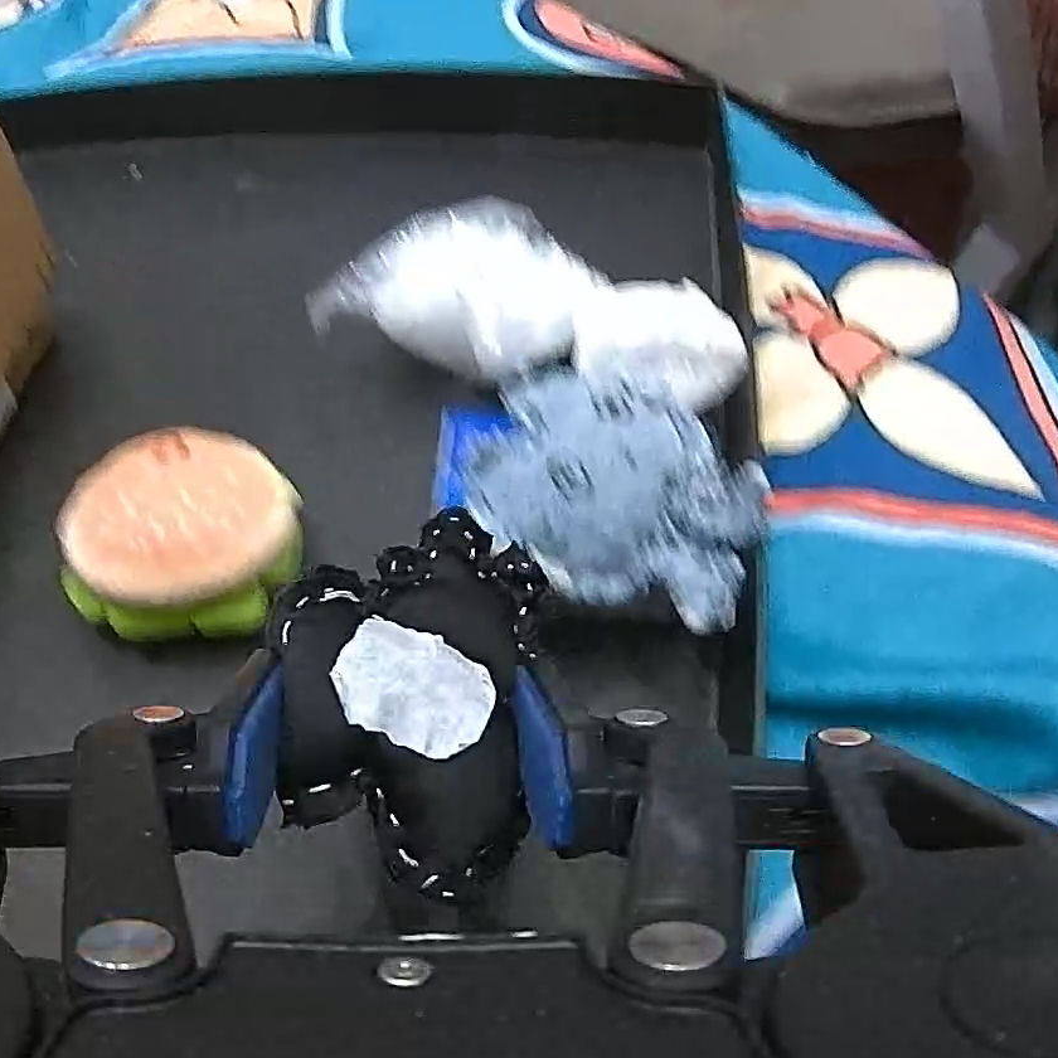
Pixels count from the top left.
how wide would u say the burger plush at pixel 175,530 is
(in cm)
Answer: 6.2 cm
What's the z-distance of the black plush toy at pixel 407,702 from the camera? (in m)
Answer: 0.122 m
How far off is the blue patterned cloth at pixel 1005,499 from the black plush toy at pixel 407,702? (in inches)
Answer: 8.1 in
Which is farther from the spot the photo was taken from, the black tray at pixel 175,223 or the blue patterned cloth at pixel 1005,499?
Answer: The black tray
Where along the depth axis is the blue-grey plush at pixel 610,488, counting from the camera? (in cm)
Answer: 20.2 cm
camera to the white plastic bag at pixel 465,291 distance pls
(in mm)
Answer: 255 mm
